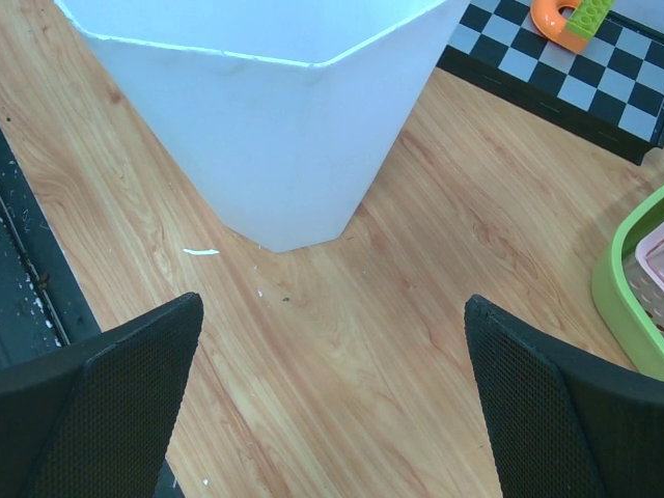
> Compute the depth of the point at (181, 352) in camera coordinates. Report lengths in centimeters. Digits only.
13.4
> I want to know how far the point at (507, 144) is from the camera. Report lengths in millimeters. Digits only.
491
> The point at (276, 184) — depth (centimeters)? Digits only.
26.8
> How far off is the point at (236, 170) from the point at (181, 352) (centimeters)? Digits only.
14.2
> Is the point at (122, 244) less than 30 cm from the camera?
no
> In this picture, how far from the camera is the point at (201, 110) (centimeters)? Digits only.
19.9
